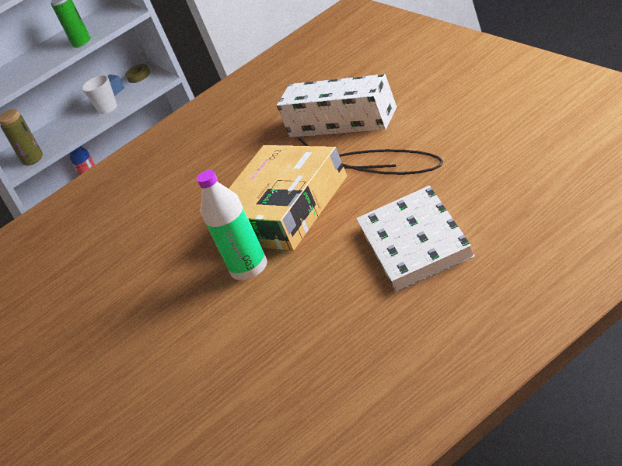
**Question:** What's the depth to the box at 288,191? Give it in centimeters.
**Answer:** 210

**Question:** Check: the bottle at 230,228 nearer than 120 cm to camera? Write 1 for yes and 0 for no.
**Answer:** 0

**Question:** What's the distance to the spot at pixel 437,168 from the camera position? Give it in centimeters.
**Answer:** 212

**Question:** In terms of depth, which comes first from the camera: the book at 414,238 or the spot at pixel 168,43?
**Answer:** book at 414,238

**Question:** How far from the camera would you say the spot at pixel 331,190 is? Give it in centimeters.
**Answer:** 216

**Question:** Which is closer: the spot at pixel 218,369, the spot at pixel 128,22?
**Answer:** spot at pixel 218,369

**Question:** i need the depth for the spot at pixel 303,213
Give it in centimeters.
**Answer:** 209

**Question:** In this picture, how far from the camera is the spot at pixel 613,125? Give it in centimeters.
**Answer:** 205

